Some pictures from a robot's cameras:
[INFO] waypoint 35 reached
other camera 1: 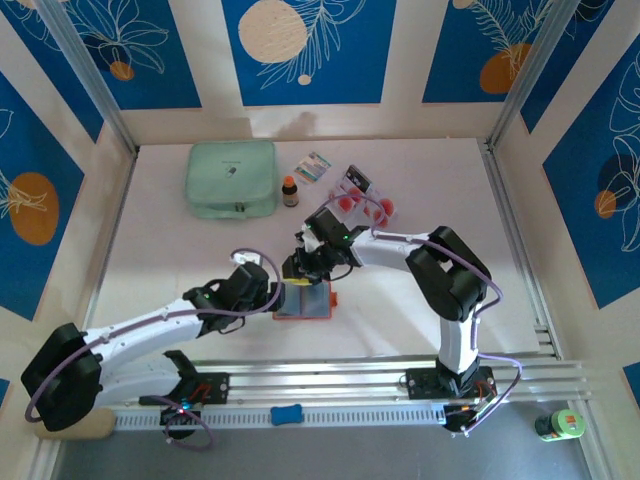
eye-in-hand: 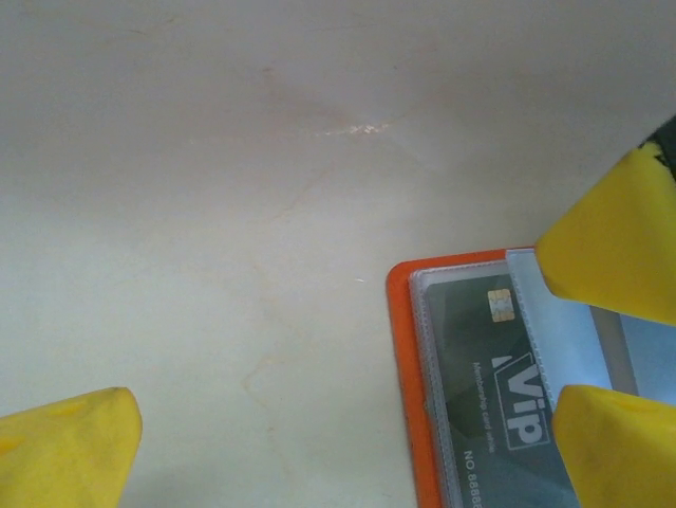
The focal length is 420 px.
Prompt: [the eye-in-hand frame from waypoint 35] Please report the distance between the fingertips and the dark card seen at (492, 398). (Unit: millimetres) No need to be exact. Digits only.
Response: 77

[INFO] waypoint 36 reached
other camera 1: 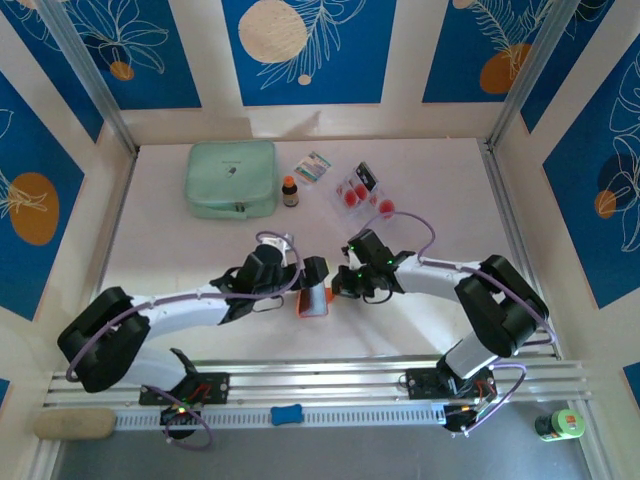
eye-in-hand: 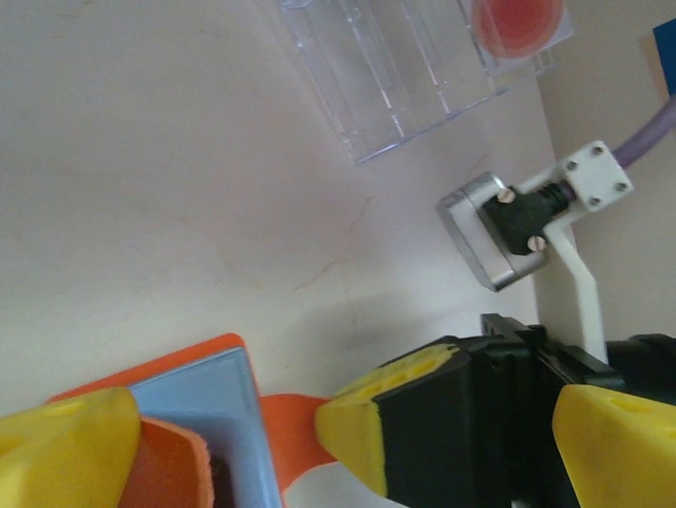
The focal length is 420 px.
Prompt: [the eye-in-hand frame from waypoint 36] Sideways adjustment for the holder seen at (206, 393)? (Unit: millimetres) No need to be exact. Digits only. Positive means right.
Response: -52

